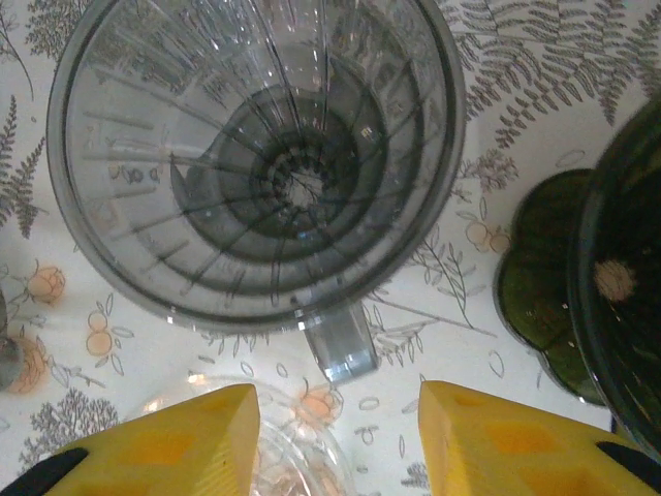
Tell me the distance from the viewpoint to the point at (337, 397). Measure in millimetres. Close to 172 mm.
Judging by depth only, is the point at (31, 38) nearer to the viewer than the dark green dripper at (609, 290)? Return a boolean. false
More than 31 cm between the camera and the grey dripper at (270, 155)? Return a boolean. false
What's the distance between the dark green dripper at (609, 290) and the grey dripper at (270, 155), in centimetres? Best guess: 14.8 cm.
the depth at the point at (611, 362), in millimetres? Roughly 85 mm.
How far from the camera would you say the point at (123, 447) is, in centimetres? The point at (123, 447) sits about 6.4 cm away.
